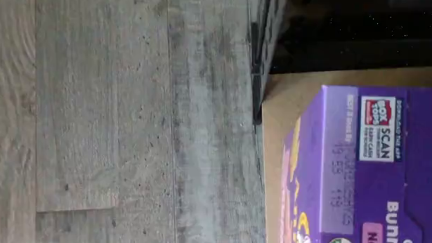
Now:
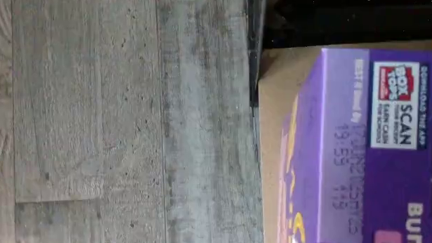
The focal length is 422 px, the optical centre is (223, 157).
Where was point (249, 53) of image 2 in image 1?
[252, 77]
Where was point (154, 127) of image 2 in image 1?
[165, 143]
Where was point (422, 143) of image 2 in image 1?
[398, 157]
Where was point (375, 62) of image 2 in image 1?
[362, 97]
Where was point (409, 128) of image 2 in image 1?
[388, 146]
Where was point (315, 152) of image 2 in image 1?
[317, 164]
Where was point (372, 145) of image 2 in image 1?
[360, 159]
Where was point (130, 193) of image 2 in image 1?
[143, 203]
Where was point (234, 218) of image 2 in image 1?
[239, 225]
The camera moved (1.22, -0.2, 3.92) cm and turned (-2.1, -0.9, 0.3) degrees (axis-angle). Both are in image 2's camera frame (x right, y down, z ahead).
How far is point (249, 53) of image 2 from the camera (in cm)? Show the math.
In image 1: (252, 77)
Lens distortion: small
Without the rotation = (252, 77) rotated by (2.1, 0.9, -0.3) degrees = (258, 61)
Shift in x = 258 − 249 = 9 px, too small to triangulate
Depth by eye ≈ 39.9 cm
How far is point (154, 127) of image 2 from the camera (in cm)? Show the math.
In image 1: (165, 143)
Lens distortion: small
Without the rotation = (165, 143) rotated by (2.1, 0.9, -0.3) degrees = (172, 128)
Shift in x = 172 − 154 = 18 px
Pixels from centre = 172 − 223 = -51 px
Depth = (focal length × move right − pixels from centre × move ahead) / shift = (422 × 1.22 − (-51) × 3.92) / 18 = (514.84 − (-199.92)) / 18 = 714.76 / 18 = 39.7 cm
